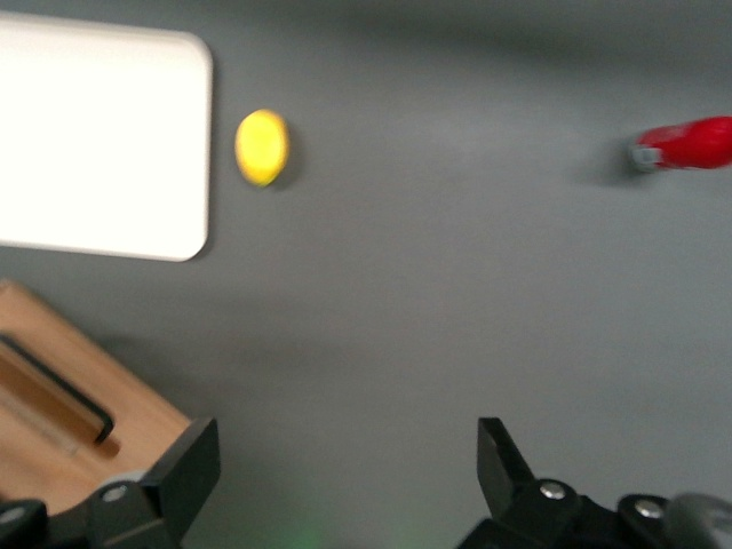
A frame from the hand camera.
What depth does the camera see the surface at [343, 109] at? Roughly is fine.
54 centimeters.
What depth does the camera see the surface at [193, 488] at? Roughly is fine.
12 centimeters.
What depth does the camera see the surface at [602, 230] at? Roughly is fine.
57 centimeters.
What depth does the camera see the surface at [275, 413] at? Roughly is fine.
62 centimeters.
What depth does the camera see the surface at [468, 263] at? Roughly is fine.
58 centimeters.
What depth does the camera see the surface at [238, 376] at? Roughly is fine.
61 centimeters.
